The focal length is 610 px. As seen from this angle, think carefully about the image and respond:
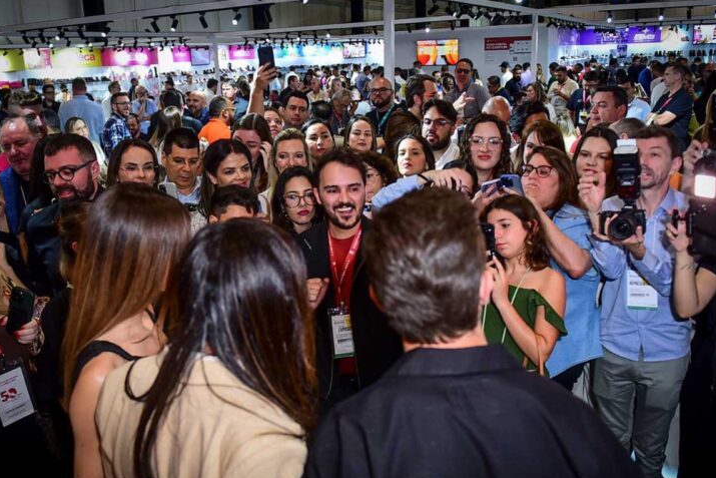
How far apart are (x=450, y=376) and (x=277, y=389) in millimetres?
337

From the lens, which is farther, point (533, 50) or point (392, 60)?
point (533, 50)

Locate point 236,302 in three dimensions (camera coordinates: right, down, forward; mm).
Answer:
(-228, 119, 1137)

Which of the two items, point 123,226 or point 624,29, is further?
point 624,29

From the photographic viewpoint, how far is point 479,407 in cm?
102

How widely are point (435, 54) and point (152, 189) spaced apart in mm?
17384

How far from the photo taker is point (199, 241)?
3.95 ft

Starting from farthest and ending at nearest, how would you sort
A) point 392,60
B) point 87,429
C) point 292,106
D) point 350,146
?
point 392,60, point 292,106, point 350,146, point 87,429

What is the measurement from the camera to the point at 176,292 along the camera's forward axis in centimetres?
125

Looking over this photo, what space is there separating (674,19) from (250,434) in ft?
70.1

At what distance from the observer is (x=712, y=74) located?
5.85 m

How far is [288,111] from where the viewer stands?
5.50 metres

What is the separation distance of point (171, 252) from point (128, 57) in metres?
15.2

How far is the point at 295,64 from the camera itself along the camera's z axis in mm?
20060

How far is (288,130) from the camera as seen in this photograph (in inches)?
150

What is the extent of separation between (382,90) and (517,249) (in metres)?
3.80

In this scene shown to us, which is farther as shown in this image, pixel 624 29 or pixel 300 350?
pixel 624 29

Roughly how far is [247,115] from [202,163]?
1.28 meters

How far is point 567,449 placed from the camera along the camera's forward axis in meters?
1.04

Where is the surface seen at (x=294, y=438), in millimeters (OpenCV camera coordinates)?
(-119, 374, 1134)

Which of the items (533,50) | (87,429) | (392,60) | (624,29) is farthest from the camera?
(624,29)

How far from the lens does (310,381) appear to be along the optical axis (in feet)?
4.14

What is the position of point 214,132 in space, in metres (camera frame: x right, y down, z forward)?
(-1.34, -1.00, 5.68)
